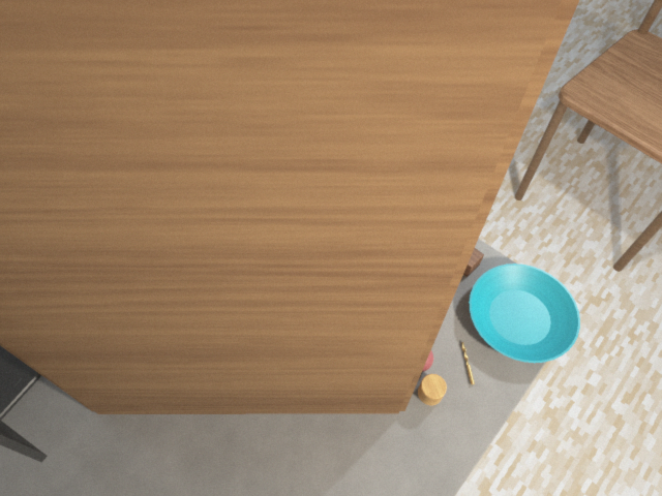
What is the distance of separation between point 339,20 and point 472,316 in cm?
61.8

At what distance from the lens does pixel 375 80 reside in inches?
9.62

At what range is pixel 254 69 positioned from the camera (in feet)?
0.786

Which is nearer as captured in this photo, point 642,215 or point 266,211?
point 266,211

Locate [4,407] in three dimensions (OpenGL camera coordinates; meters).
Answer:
(-0.436, -0.214, -0.718)

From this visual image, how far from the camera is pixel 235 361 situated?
55.2cm

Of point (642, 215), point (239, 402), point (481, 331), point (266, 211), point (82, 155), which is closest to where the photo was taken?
point (82, 155)

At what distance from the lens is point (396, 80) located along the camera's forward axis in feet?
0.802

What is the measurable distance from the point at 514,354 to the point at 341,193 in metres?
0.528

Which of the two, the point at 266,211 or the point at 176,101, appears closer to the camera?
the point at 176,101

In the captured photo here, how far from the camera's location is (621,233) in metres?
1.756

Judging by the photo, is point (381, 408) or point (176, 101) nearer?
point (176, 101)

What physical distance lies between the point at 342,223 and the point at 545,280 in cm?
56.8

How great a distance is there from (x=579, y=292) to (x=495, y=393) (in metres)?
1.049

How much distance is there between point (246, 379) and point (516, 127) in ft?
1.417

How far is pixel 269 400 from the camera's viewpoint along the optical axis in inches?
26.36

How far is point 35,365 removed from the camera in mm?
561

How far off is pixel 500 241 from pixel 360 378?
49.68 inches

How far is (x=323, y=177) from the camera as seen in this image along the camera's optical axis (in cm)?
30.3

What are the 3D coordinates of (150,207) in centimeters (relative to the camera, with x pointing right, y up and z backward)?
(-11.0, 2.5, -32.7)

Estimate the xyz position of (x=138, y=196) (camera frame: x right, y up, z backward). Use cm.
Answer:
(-11.4, 3.0, -31.8)

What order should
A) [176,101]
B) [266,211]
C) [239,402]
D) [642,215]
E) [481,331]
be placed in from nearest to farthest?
[176,101], [266,211], [239,402], [481,331], [642,215]

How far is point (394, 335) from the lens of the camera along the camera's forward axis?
19.49 inches
